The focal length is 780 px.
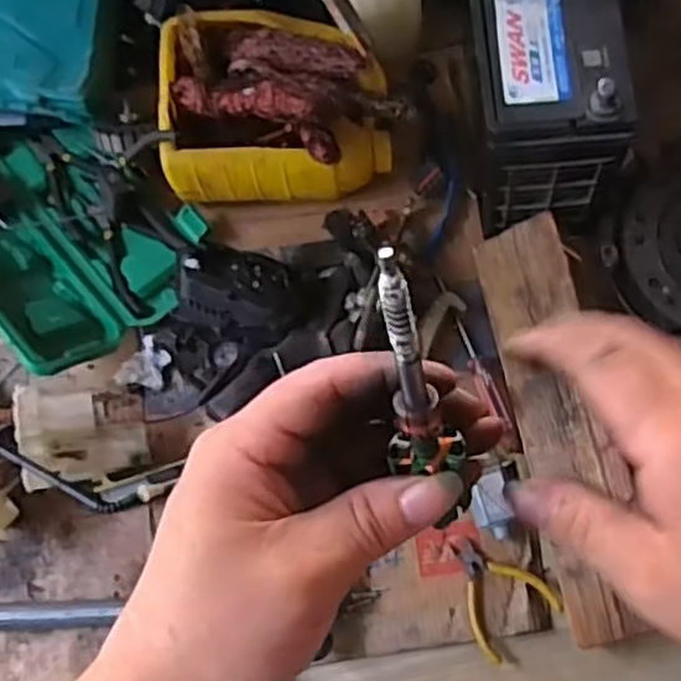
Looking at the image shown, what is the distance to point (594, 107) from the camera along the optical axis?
0.641 metres

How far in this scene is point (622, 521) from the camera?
0.784ft

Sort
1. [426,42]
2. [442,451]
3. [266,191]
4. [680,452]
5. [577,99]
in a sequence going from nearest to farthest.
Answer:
[680,452], [442,451], [577,99], [266,191], [426,42]

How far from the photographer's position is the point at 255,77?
2.611 ft

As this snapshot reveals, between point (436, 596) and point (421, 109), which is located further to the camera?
point (421, 109)

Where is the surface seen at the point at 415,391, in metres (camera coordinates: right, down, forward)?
(0.023, 0.016, 0.236)

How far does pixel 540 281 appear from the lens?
0.734 metres

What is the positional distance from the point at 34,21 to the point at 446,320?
508mm

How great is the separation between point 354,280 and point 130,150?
0.856 feet

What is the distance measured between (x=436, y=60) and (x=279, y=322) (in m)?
0.364

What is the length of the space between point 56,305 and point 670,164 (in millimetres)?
635

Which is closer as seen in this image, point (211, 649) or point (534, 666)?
point (211, 649)

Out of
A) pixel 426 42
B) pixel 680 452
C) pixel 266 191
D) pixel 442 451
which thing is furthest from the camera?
pixel 426 42

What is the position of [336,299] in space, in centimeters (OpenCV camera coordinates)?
(-0.1, -4.0, 79.2)

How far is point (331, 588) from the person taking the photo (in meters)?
0.230

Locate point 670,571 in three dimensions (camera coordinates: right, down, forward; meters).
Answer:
(0.102, 0.071, 0.222)

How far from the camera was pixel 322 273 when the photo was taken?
2.716ft

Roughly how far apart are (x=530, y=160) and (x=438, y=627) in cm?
43.1

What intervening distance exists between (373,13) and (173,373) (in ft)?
1.385

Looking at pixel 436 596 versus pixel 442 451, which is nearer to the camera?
pixel 442 451

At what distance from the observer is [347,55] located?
29.50 inches

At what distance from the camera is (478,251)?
0.782m

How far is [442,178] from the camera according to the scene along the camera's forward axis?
32.73 inches
